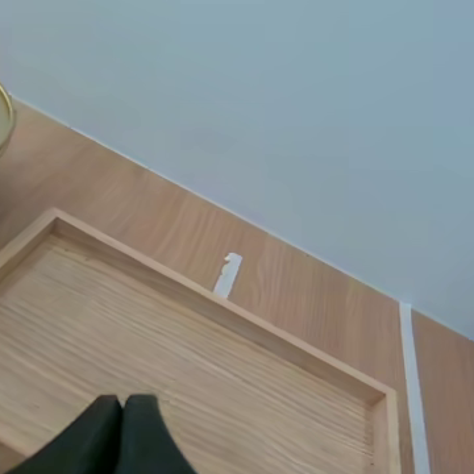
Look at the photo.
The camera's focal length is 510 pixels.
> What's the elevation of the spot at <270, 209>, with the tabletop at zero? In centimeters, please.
Its height is 2.0 cm.
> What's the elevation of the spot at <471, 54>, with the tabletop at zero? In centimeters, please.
Its height is 19.9 cm.
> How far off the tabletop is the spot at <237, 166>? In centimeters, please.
It's 4.2 cm up.
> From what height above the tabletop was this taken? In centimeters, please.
It's 23.1 cm up.
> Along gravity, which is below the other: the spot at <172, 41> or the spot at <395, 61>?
The spot at <172, 41> is lower.
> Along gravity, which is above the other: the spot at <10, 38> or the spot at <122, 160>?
It's the spot at <10, 38>.
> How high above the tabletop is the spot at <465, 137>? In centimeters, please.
It's 15.0 cm up.
